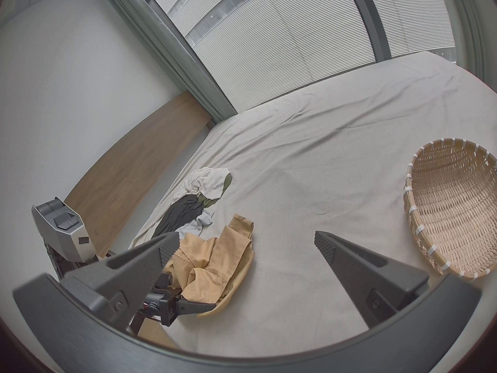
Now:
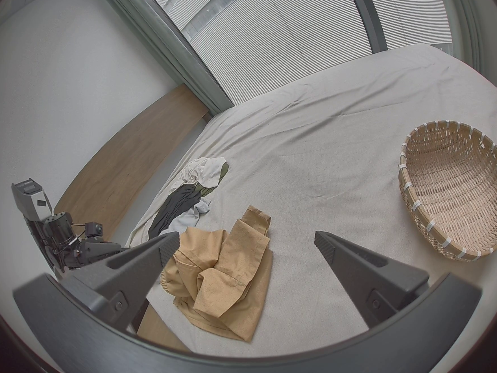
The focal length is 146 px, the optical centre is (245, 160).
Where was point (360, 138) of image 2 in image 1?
[365, 153]
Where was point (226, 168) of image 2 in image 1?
[229, 179]
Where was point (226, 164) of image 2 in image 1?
[230, 175]
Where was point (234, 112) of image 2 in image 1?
[238, 120]
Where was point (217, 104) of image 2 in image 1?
[220, 112]
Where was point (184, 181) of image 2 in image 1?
[187, 191]
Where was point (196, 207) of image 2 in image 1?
[199, 219]
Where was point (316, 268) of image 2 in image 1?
[319, 286]
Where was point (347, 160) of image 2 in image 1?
[353, 177]
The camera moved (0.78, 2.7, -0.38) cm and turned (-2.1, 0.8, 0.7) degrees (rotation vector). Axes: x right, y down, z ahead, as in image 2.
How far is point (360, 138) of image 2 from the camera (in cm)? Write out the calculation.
In image 1: (365, 153)
Lens distortion: too large to triangulate
Depth by eye ≈ 34.4 cm
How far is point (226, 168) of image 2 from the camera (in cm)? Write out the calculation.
In image 1: (229, 179)
Lens distortion: small
With the camera's turn undone = (229, 179) rotated by (2.1, -0.8, -0.7) degrees = (227, 174)
Parallax in y = 174 - 168 = 6 px, too small to triangulate
Depth by eye ≈ 63.6 cm
